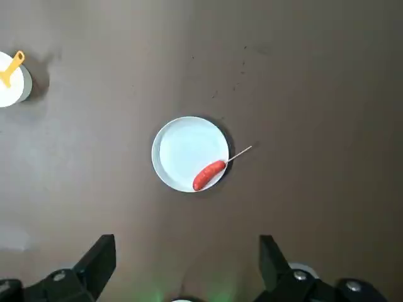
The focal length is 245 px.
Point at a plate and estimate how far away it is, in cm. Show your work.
Location: (182, 147)
Endpoints: (159, 178), (214, 125)
Size in the image = sqrt((214 - 159)^2 + (178 - 125)^2) = 76 px
Physical size ≈ 18.2 cm
Distance = focal length * physical size / size in the image = 245 * 18.2 / 76 = 58.7 cm
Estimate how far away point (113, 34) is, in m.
0.550
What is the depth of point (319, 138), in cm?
58.4
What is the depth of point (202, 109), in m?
0.576
